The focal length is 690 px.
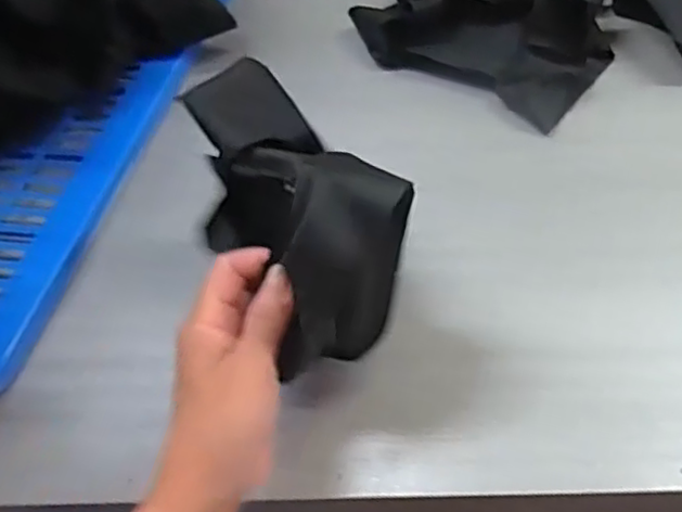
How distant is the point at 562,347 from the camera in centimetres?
45.6

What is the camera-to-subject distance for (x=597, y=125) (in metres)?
0.54

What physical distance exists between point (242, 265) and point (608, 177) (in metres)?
0.29

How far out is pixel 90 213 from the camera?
58.7cm

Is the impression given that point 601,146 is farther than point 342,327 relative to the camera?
Yes

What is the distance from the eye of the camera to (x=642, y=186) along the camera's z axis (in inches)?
19.54

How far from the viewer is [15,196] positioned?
2.017 ft

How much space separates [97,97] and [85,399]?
9.96 inches

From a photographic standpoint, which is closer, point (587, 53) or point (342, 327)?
point (342, 327)

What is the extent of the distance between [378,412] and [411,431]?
0.02m

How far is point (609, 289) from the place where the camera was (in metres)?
0.47

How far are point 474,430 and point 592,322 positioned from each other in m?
0.11

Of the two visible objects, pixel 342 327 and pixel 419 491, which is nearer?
pixel 342 327

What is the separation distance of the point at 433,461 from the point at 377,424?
42 millimetres

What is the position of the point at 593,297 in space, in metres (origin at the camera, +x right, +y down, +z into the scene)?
(0.179, 0.030, 0.465)

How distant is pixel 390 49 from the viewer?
0.61 m

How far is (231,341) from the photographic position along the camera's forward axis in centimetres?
39.1

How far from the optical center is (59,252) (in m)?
0.56

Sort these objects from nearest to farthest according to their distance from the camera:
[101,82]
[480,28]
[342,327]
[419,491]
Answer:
[342,327] → [419,491] → [480,28] → [101,82]

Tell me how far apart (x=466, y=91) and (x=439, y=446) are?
316mm

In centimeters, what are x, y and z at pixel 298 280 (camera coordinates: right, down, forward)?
(-1.8, 1.2, 35.6)

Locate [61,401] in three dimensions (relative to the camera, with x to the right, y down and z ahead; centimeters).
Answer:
(-19.7, 10.7, 56.5)

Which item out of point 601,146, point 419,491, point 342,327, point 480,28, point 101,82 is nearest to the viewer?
point 342,327
